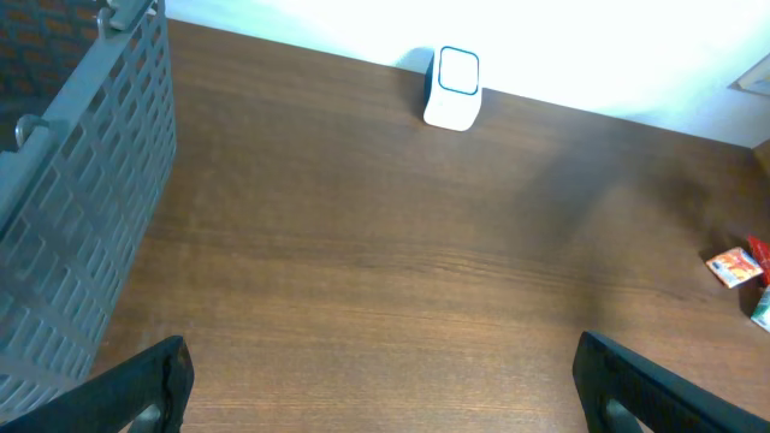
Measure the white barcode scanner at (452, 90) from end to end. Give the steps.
Real span: about 13.8 cm
Endpoints: (451, 129), (454, 47)
Span in the image = sqrt((454 - 451)^2 + (129 - 47)^2) = 82 px
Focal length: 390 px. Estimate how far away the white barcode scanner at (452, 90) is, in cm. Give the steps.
Distance from the camera = focal length * real span / span in the image = 390 * 13.8 / 82 = 65.6 cm
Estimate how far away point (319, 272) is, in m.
0.50
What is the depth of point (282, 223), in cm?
52.0
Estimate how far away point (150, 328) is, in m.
0.42
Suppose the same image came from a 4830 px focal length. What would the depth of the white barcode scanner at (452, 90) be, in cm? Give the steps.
Distance from the camera = focal length * real span / span in the image = 4830 * 13.8 / 82 = 812.9 cm
